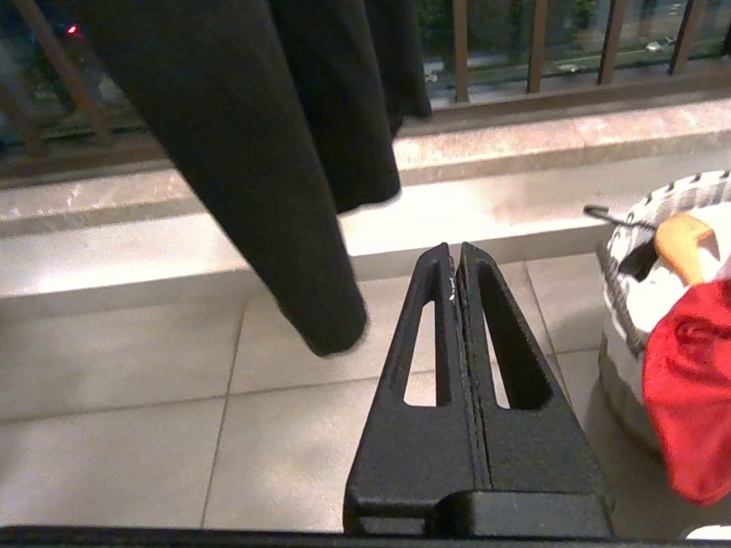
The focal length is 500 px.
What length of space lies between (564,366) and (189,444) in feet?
2.123

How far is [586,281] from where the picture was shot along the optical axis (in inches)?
37.19

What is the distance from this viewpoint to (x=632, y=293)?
0.507 m

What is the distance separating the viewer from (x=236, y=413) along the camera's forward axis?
865 mm

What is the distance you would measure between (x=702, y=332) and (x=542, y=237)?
0.539m

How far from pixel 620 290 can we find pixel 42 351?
3.470 ft

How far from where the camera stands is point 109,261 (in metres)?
1.018

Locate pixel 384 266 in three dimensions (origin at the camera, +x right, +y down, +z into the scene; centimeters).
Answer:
(3.8, -1.7, 101.4)

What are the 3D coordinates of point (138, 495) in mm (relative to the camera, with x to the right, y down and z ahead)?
(-352, 345, 794)

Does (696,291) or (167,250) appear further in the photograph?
(167,250)

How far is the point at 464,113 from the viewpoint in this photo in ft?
2.843

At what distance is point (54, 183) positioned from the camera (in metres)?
0.942

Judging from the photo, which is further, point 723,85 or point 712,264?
point 723,85

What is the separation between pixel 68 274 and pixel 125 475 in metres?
0.442

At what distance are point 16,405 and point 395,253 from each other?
751mm

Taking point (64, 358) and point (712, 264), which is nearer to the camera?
point (712, 264)

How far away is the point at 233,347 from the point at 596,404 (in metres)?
0.654

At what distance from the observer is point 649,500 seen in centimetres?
64.9

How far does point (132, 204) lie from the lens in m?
0.874

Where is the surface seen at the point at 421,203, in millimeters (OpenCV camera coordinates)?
(106, -134, 935)

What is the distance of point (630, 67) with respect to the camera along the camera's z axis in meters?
0.848
